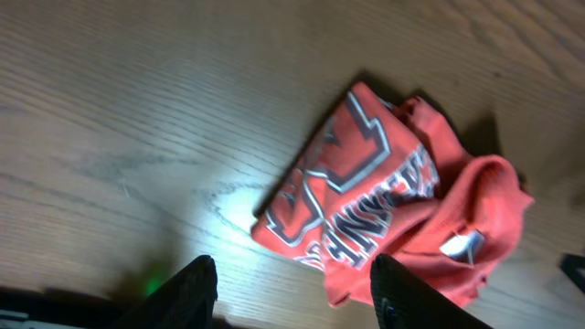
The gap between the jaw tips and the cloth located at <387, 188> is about 16 centimetres.
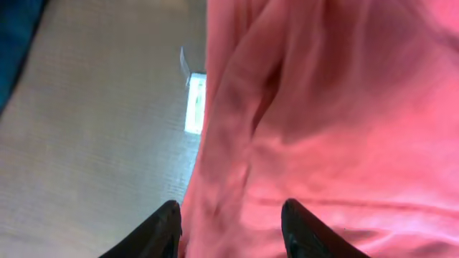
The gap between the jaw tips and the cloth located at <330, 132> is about 6 centimetres.
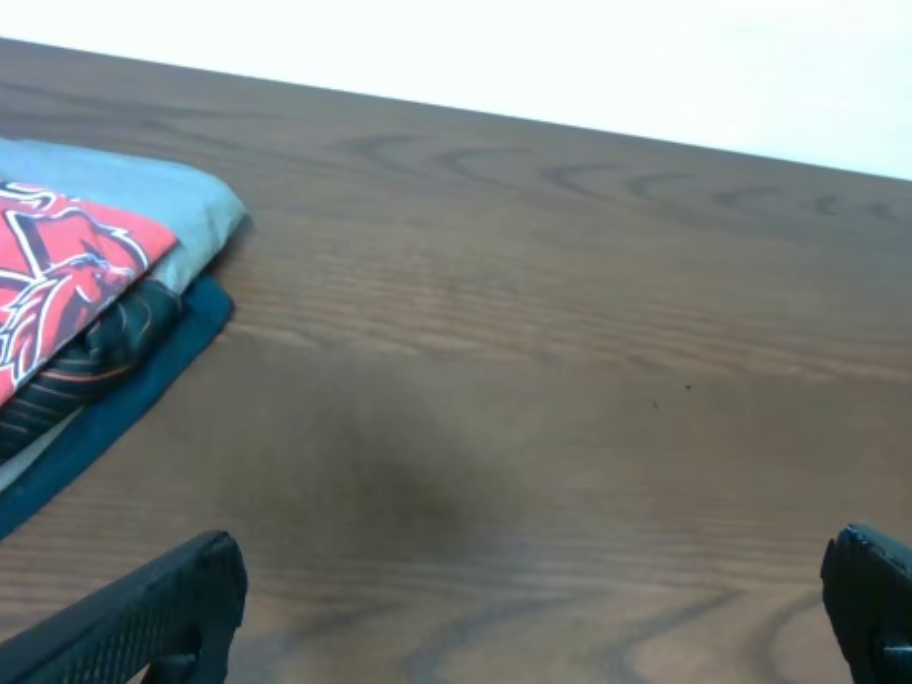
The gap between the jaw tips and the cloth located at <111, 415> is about 37 centimetres.
